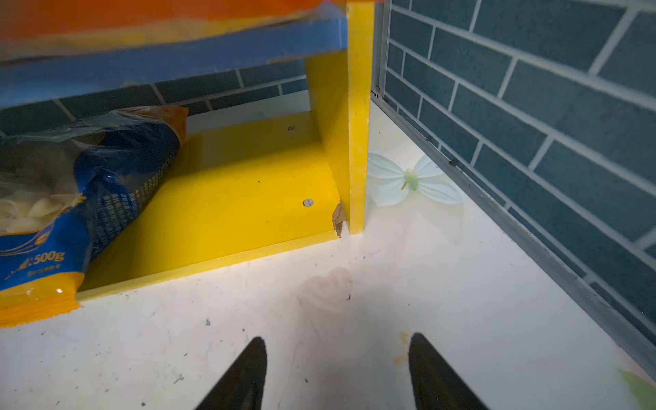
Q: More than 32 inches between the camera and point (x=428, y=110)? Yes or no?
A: No.
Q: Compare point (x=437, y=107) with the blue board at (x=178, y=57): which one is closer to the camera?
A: The blue board at (x=178, y=57), it seems.
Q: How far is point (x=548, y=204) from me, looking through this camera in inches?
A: Estimated at 9.0 inches.
